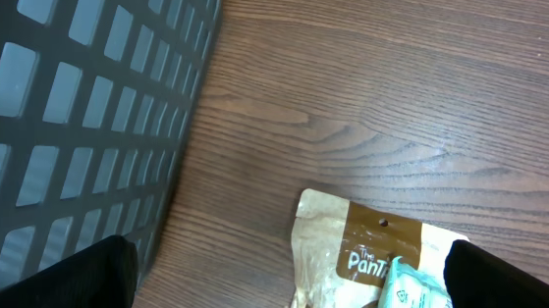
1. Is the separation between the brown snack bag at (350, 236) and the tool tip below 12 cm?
No.
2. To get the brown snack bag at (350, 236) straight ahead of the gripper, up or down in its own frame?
Down.
